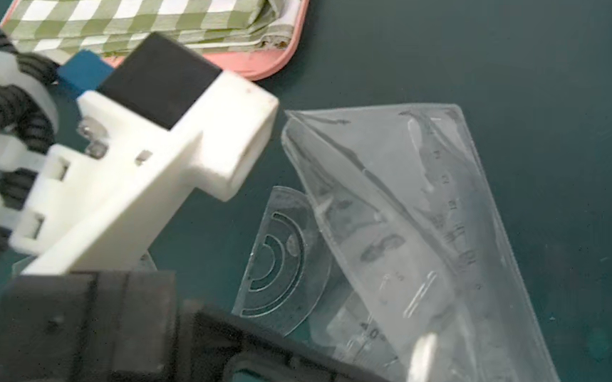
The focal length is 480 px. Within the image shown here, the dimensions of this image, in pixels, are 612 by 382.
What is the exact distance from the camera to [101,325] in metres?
0.12

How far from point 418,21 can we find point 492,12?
0.191ft

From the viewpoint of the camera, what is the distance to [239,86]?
170mm

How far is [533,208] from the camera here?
276mm

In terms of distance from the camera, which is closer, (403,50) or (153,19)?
(403,50)

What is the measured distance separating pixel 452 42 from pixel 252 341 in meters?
0.28

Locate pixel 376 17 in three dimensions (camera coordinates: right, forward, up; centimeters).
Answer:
(6.0, 38.3, 13.4)

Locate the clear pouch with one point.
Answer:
(437, 260)

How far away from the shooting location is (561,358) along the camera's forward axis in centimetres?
24.1

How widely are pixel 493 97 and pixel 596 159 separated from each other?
80 mm

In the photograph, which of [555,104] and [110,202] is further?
[555,104]

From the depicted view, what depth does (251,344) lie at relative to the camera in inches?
5.53

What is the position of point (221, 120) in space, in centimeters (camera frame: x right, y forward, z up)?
(-2.5, 16.6, 2.2)

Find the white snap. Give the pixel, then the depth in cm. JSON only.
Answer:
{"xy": [422, 367], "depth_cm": 8.1}

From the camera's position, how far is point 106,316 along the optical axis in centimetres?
11.8

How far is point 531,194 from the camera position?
279 mm

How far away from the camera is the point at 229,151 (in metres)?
0.16

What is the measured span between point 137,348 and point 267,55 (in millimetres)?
316

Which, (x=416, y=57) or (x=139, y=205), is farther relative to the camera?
(x=416, y=57)
